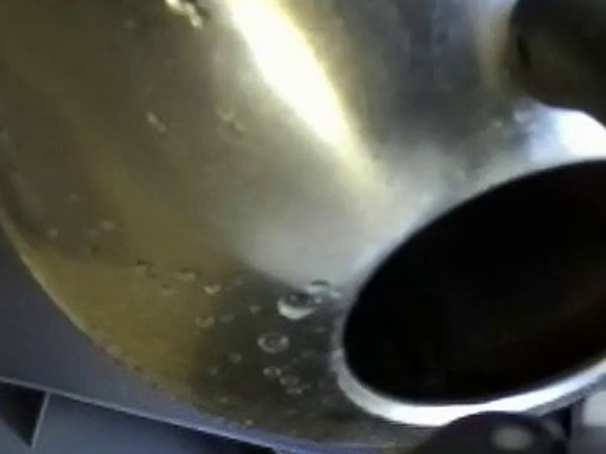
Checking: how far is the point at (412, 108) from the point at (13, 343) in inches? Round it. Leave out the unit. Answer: 11
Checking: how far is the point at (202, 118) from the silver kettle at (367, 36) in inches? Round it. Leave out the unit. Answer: 1
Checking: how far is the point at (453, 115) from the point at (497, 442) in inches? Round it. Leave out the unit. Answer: 2
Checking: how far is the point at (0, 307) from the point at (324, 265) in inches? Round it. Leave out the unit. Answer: 11
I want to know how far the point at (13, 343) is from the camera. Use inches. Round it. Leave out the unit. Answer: 16
